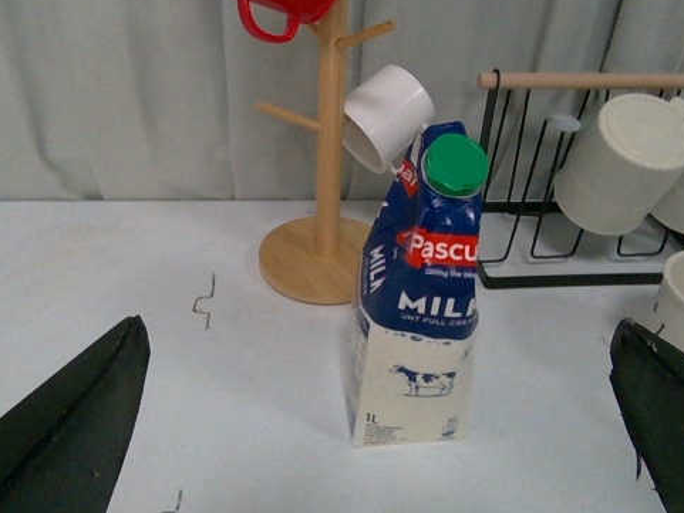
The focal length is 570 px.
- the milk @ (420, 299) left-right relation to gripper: right
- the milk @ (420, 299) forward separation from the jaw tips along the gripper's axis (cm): 14.8
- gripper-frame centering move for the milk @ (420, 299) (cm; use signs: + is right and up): (4.4, -11.7)
